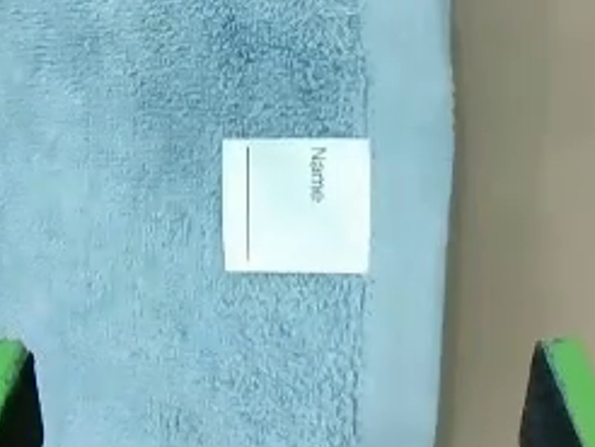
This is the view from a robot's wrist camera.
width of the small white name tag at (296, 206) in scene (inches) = 1.4
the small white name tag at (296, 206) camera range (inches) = 8.1
